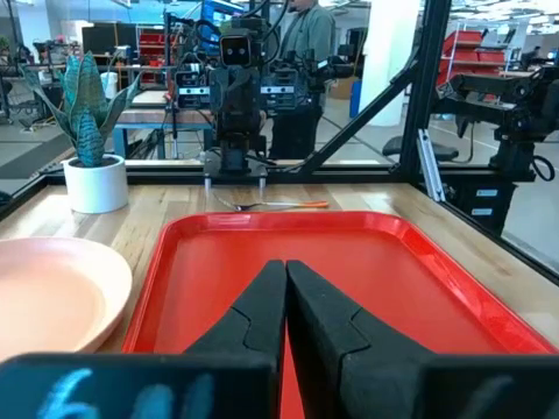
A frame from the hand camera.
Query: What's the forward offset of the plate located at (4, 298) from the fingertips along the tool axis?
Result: 24.5 cm
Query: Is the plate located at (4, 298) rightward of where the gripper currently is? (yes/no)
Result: no
